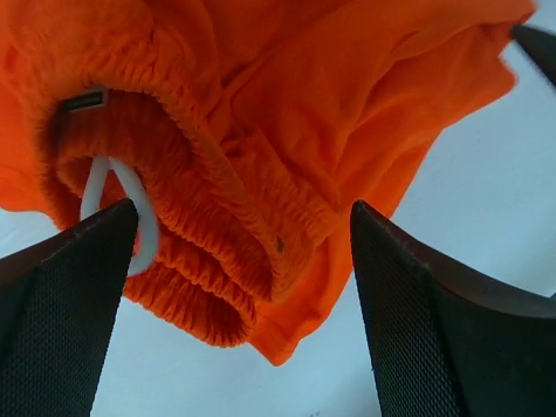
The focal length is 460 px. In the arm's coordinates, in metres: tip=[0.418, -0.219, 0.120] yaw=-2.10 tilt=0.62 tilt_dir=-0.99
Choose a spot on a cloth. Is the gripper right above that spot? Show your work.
Cloth: at (286, 31)
Going straight down, the gripper lands at: (220, 176)
Gap right in the image ≈ 0.043 m
Gap up in the image ≈ 0.049 m
Image right, in the arm's axes = (cos(yaw), sin(yaw)) = (cos(-2.10), sin(-2.10)) = (-0.505, -0.863)
Image up, in the arm's axes = (-sin(yaw), cos(yaw)) = (0.863, -0.505)
Move = gap right × image right + gap up × image up = 0.043 × (-0.505, -0.863) + 0.049 × (0.863, -0.505) = (0.021, -0.062) m
Goal = tip + move = (0.418, -0.219) + (0.021, -0.062) = (0.439, -0.281) m
Length of the move = √(0.021² + (-0.062)²) = 0.065 m
Lined up (within 0.02 m)? 0.065 ≥ 0.02, so no
